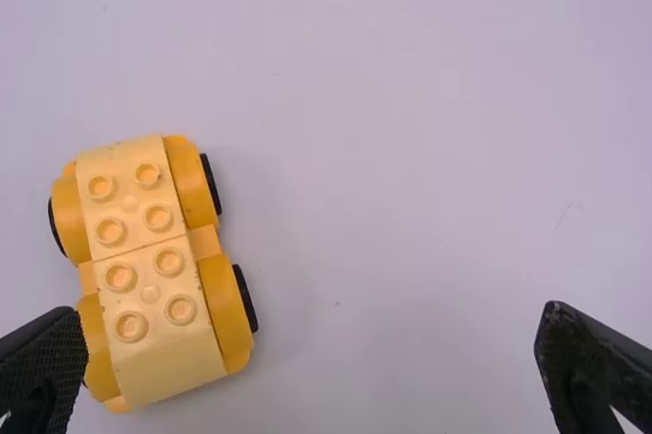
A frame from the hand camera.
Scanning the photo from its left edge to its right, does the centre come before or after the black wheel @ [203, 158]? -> after
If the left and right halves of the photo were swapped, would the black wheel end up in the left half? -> no
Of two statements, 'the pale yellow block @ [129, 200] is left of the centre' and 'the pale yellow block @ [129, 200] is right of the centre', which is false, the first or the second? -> the second
